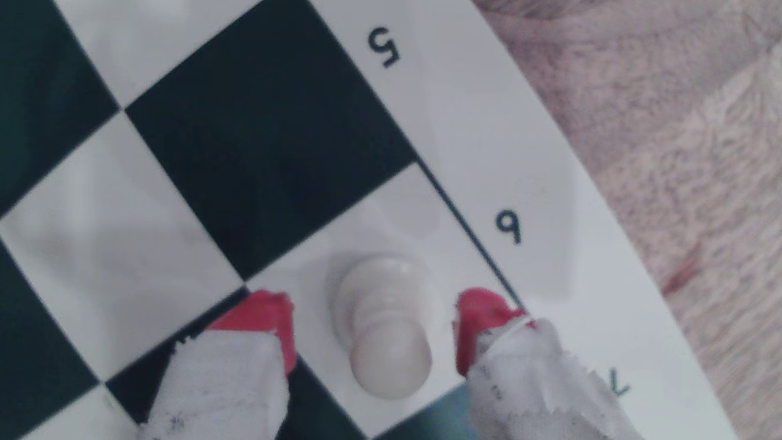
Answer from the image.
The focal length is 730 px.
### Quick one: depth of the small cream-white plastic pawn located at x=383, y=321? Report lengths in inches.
3.9 inches

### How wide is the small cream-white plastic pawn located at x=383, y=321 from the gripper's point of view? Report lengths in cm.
1.8 centimeters

